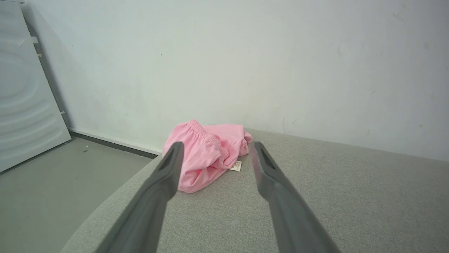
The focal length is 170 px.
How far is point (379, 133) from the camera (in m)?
0.533
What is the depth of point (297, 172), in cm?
33.5
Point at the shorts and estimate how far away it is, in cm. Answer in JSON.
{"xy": [207, 154], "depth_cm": 30.6}
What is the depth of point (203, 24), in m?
0.602
